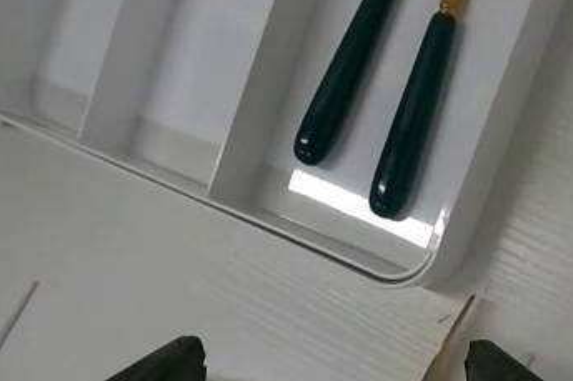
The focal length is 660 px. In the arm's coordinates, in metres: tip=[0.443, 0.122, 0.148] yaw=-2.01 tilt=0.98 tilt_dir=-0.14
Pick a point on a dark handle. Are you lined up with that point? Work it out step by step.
Dark handle: pixel (333, 98)
Going straight down, the gripper lands at: (474, 331)
Error right in the image ≈ -0.052 m
Error up in the image ≈ 0.097 m
Image right, in the arm's axes = (cos(yaw), sin(yaw)) = (cos(-2.01), sin(-2.01)) = (-0.425, -0.905)
Image up, in the arm's axes = (-sin(yaw), cos(yaw)) = (0.905, -0.425)
Move = error right × image right + error up × image up = -0.052 × (-0.425, -0.905) + 0.097 × (0.905, -0.425) = (0.110, 0.006) m
Goal = tip + move = (0.443, 0.122) + (0.110, 0.006) = (0.553, 0.128) m
Length of the move = √(0.110² + 0.006²) = 0.110 m
Lined up (within 0.02 m)? 0.110 ≥ 0.02, so no
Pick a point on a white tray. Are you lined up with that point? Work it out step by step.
White tray: pixel (152, 20)
Going straight down, the gripper lands at: (474, 331)
Error right in the image ≈ -0.152 m
Error up in the image ≈ 0.150 m
Image right, in the arm's axes = (cos(yaw), sin(yaw)) = (cos(-2.01), sin(-2.01)) = (-0.425, -0.905)
Image up, in the arm's axes = (-sin(yaw), cos(yaw)) = (0.905, -0.425)
Move = error right × image right + error up × image up = -0.152 × (-0.425, -0.905) + 0.150 × (0.905, -0.425) = (0.200, 0.074) m
Goal = tip + move = (0.443, 0.122) + (0.200, 0.074) = (0.643, 0.196) m
Length of the move = √(0.200² + 0.074²) = 0.213 m
Lined up (within 0.02 m)? 0.213 ≥ 0.02, so no
